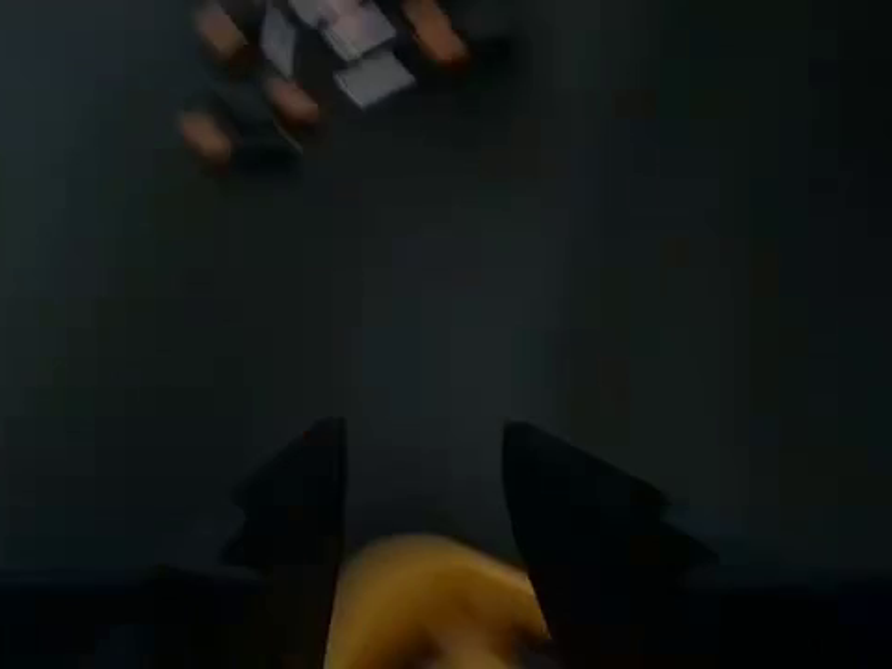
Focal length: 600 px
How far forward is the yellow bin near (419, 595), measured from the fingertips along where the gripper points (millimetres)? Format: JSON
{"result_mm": 57}
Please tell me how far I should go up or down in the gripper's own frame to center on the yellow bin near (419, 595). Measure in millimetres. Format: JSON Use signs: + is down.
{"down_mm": 88}
